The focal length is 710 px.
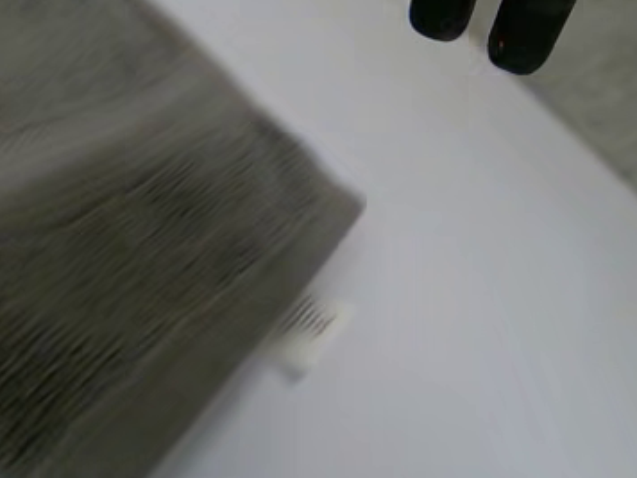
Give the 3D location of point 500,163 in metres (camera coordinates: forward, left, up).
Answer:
(0.509, -0.125, 0.053)

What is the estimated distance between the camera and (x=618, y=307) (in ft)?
1.566

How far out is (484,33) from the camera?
650mm

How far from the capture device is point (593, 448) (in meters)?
0.357

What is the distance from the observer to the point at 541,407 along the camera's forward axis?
0.349 meters

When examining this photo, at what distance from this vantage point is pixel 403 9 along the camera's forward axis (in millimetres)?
606

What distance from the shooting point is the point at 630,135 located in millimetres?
655

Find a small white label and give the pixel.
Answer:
(308,333)

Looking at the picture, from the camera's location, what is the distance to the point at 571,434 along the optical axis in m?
0.352

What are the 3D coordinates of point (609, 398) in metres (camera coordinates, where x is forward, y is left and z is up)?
(0.398, -0.153, -0.084)

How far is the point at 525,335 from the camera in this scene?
37.6 centimetres
